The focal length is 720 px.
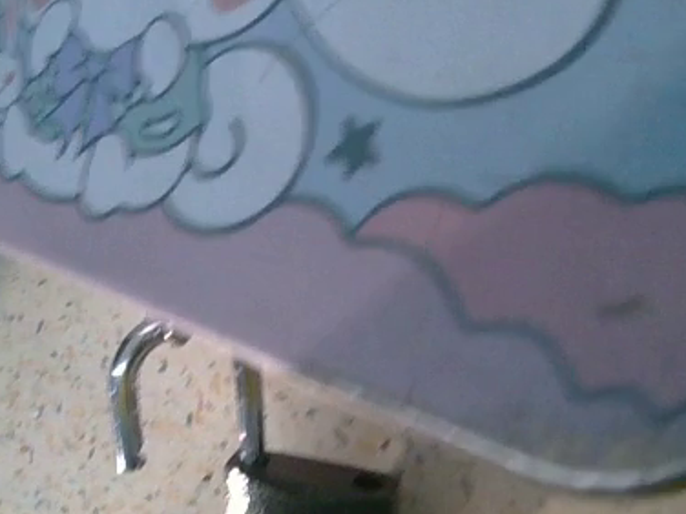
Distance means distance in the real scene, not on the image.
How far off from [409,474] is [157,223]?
0.080 metres

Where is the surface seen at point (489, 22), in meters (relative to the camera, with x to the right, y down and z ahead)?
(0.012, -0.020, 0.063)

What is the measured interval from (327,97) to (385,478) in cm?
8.0

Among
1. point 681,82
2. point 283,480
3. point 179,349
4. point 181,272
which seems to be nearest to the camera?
point 681,82

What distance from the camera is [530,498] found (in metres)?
0.123

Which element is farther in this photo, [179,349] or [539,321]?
[179,349]

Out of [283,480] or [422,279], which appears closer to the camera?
[422,279]

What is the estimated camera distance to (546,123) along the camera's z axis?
0.193 feet

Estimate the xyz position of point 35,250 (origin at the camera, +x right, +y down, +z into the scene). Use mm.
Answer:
(-41, -1, 91)

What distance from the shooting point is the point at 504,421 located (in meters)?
0.056

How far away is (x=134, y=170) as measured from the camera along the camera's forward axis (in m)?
0.084

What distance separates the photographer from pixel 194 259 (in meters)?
0.076

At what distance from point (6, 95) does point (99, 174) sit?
3.1cm

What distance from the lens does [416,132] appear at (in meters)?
0.064

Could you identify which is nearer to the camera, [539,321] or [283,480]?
[539,321]

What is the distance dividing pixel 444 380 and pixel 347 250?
15 mm

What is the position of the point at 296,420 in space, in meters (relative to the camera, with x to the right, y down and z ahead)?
(-0.010, 0.036, 0.153)

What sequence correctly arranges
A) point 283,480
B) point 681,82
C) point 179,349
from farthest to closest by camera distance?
point 179,349 > point 283,480 > point 681,82

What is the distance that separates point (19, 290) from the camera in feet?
0.737

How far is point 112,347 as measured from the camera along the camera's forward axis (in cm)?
19.3

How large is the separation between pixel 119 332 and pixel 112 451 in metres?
0.032

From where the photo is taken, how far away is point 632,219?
0.178 ft
